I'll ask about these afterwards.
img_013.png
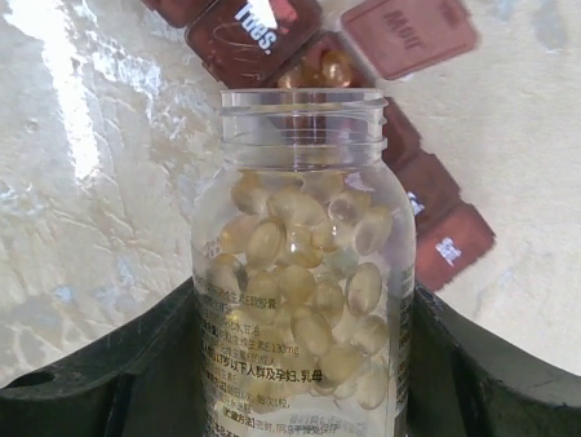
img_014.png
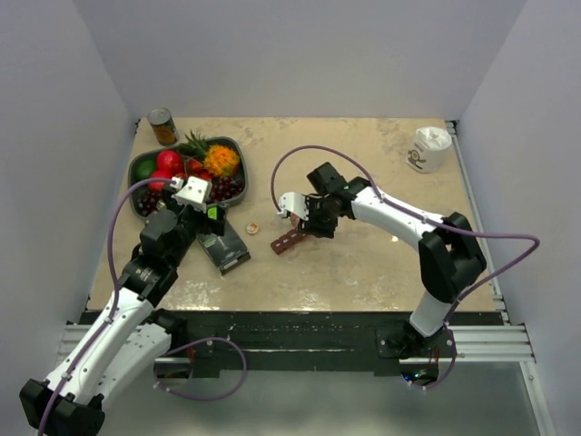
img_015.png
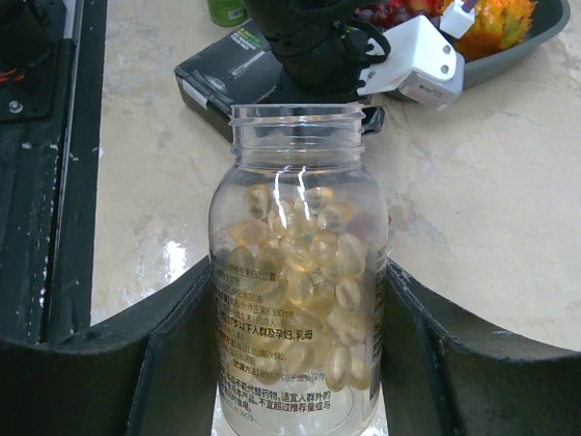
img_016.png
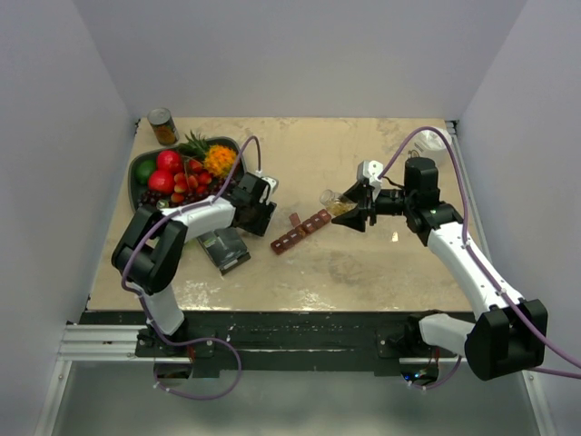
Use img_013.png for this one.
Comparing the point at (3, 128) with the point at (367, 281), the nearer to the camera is the point at (367, 281).
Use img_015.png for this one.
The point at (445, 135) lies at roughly 45 centimeters from the camera.
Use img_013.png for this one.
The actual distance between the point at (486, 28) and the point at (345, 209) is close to 13 centimeters.
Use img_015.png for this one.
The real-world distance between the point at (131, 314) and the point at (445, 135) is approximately 43 centimeters.
